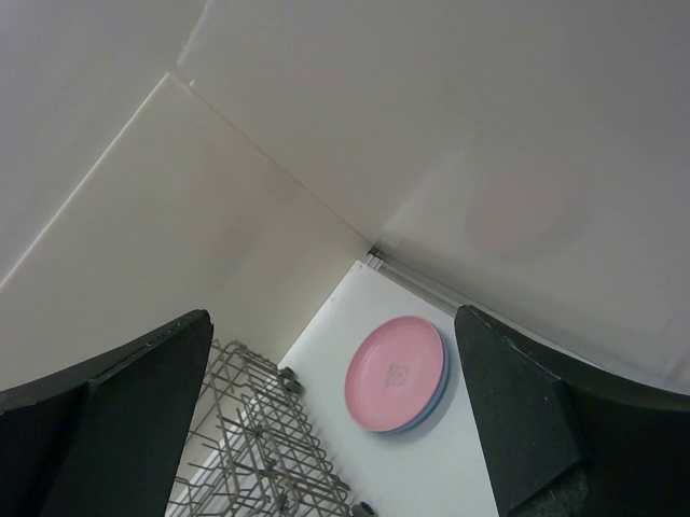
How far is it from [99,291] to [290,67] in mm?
594

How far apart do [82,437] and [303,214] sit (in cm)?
87.1

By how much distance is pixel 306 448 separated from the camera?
0.75 metres

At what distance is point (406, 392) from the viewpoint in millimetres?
666

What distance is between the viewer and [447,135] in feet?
1.17

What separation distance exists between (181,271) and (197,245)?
64mm

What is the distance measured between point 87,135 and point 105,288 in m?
0.28

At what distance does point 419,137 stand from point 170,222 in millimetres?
600

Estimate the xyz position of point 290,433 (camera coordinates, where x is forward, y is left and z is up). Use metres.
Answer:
(0.823, 0.110, -0.333)

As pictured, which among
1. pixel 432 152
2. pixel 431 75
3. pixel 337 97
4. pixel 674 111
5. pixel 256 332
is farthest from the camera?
pixel 256 332

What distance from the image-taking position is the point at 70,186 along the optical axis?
74.6 cm

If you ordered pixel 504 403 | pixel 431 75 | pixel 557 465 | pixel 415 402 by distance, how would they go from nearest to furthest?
pixel 557 465 < pixel 504 403 < pixel 431 75 < pixel 415 402

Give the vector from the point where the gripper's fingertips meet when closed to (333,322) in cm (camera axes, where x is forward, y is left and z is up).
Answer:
(78.8, 2.4, -11.4)

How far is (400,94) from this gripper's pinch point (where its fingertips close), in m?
0.27

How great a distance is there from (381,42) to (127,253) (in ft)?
2.21

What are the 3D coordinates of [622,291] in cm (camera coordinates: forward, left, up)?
(36.4, -23.7, -2.6)

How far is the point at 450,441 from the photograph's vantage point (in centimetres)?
57.9

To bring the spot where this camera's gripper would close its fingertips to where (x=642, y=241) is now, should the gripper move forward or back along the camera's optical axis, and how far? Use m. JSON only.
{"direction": "forward", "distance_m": 0.149}

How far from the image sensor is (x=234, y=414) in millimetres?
982

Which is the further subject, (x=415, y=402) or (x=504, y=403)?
(x=415, y=402)

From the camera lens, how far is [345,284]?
39.13 inches

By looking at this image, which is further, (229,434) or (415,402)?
(229,434)

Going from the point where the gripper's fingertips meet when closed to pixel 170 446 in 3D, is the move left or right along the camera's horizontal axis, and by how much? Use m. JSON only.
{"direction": "left", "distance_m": 0.043}

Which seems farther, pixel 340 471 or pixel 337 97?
pixel 340 471

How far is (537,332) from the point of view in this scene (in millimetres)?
607

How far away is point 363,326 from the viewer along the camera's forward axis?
33.70 inches

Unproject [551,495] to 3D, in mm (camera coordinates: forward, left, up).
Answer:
(80, -39, -44)
